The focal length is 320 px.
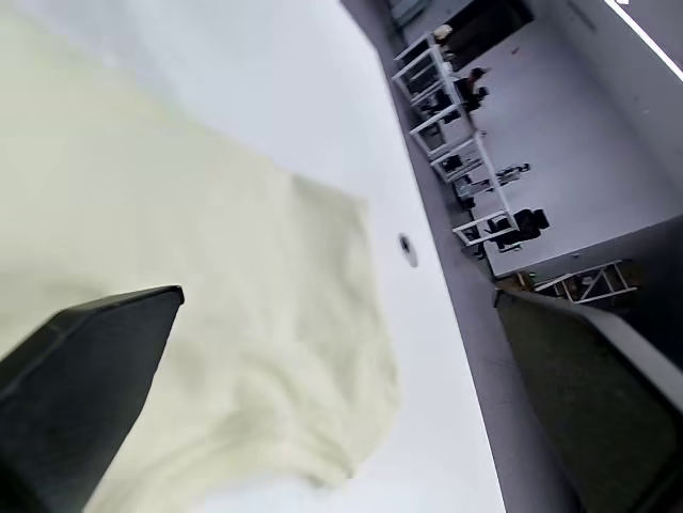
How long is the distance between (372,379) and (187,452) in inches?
6.91

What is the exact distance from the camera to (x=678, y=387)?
48 mm

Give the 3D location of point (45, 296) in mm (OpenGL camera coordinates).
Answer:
(-114, -8, -125)

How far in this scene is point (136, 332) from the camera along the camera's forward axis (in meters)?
0.08

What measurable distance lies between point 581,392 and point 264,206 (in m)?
0.23

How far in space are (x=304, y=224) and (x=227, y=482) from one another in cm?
20.0

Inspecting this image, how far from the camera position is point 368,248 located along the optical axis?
37.9cm

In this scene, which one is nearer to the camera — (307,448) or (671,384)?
(671,384)

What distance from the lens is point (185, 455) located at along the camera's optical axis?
0.474 ft

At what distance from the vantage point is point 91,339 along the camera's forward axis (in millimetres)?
62

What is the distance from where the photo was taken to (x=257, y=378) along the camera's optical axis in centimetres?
19.1

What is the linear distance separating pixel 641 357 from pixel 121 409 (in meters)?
0.10

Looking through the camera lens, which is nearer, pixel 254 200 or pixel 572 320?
pixel 572 320

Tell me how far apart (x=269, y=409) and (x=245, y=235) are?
116 mm

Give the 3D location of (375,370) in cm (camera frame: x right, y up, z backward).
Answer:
(3.2, -8.7, -29.8)

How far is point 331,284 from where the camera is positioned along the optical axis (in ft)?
0.96

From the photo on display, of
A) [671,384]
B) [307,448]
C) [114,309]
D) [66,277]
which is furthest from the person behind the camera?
[307,448]

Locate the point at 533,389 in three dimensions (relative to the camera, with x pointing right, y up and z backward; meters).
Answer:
(0.047, -0.028, -0.080)

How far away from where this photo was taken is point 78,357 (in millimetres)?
59

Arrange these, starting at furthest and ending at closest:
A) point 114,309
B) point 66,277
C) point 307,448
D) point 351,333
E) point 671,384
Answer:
1. point 351,333
2. point 307,448
3. point 66,277
4. point 114,309
5. point 671,384

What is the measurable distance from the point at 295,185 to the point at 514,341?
9.98 inches

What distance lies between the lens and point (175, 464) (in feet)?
0.46
